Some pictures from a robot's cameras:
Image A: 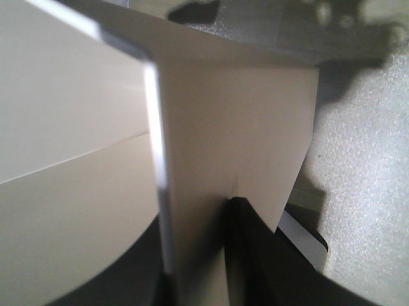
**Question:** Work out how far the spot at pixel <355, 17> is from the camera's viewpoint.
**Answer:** About 63.2 cm

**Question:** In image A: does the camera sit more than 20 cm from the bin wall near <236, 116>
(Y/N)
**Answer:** N

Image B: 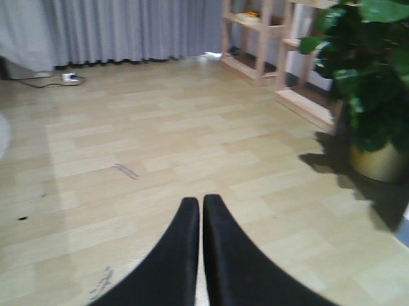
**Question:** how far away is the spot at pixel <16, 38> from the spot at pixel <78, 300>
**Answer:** About 218.4 cm

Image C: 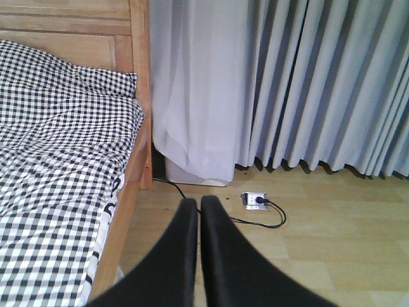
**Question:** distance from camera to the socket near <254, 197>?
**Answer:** About 155.0 cm

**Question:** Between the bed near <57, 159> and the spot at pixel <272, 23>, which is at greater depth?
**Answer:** The spot at pixel <272, 23>

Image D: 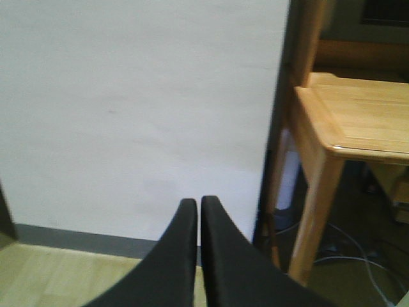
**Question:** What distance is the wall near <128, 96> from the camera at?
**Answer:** About 88.3 cm

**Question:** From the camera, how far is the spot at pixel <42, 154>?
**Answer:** About 102.9 cm

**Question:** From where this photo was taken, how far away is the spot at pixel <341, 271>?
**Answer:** About 122.2 cm

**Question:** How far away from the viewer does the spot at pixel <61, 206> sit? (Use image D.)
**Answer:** About 113.8 cm

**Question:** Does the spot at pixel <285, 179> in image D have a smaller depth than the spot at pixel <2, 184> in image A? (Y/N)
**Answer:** N

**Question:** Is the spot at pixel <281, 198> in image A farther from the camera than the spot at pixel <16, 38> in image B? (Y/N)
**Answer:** N

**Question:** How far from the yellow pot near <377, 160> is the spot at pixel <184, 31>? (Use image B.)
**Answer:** About 224.1 cm

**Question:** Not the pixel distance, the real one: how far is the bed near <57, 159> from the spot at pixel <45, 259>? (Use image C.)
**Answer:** About 29.5 cm

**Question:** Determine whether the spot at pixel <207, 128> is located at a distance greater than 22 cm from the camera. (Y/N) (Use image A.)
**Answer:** N

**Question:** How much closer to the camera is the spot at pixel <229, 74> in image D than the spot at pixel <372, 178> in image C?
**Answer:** 97.6 cm

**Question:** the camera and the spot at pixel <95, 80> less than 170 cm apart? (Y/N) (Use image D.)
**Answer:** Y

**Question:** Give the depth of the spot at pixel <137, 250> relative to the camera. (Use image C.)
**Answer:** About 126.6 cm

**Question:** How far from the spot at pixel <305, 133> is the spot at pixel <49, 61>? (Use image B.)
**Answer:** About 208.2 cm

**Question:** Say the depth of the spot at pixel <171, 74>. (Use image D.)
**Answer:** About 83.6 cm

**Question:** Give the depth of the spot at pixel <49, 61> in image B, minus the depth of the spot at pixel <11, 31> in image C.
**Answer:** 147.7 cm

